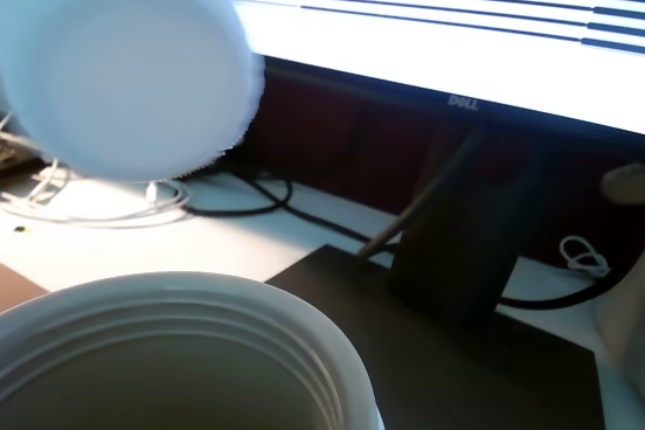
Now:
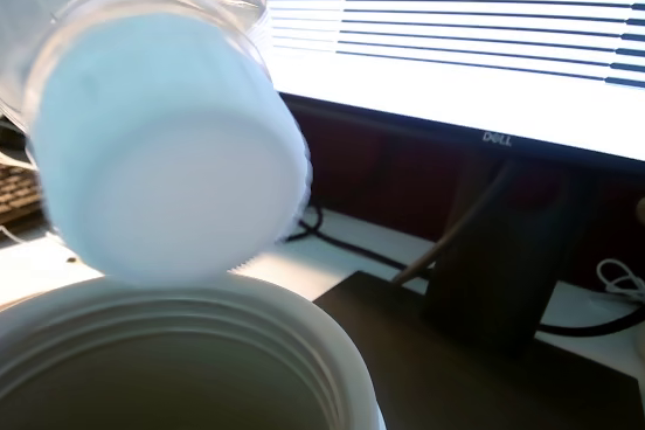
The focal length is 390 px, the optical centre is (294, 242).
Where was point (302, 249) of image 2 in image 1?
[270, 222]
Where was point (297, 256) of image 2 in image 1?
[265, 229]
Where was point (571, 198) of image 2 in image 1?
[537, 169]
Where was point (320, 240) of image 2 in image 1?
[289, 213]
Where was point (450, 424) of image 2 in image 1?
[408, 396]
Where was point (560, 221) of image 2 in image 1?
[524, 193]
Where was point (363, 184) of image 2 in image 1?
[335, 157]
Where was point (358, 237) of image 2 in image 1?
[327, 211]
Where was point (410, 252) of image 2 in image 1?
[376, 226]
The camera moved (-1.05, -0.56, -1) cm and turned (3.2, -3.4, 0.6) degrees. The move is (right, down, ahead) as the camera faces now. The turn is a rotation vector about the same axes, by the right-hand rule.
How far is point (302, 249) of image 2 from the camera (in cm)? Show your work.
Match in image 1: (270, 222)
Lens distortion: small
Without the rotation = (270, 222) rotated by (-3.2, 3.4, -0.6) degrees = (293, 244)
Disparity in x = 293 - 302 = -9 px, too small to triangulate
Depth by eye ≈ 43.0 cm
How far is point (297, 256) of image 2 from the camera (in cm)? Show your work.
Match in image 1: (265, 229)
Lens distortion: small
Without the rotation = (265, 229) rotated by (-3.2, 3.4, -0.6) degrees = (288, 251)
Disparity in x = 288 - 297 = -9 px, too small to triangulate
Depth by eye ≈ 41.0 cm
